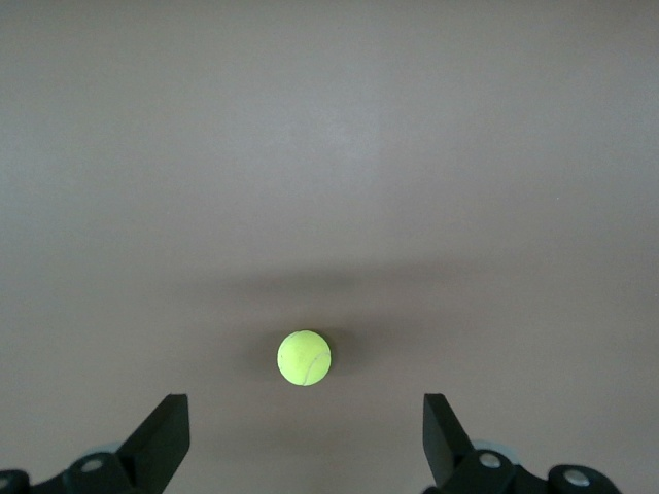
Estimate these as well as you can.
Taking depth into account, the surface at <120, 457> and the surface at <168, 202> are 0.42 m apart.
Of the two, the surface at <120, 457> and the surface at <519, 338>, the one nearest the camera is the surface at <120, 457>.
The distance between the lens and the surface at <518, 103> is 0.47 m.
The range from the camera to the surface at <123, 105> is 0.47 m.
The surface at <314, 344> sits 0.49 m from the camera.
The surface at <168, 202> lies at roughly 0.49 m from the camera.
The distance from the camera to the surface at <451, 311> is 0.51 m.
